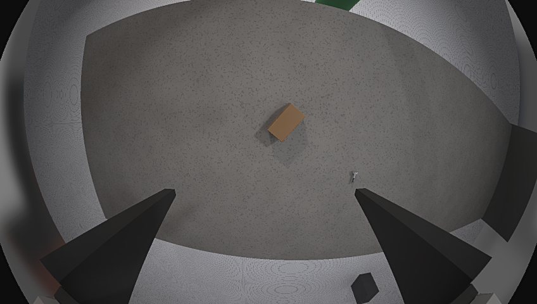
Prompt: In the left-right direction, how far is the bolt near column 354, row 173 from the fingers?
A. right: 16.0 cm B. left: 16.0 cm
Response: A

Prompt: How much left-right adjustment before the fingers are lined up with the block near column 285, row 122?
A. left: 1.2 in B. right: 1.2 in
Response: B

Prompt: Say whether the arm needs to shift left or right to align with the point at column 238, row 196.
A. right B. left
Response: B

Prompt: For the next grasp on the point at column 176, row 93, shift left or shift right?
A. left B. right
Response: A

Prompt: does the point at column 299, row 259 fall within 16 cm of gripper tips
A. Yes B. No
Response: B

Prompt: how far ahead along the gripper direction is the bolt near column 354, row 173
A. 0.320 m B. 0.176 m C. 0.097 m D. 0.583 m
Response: B

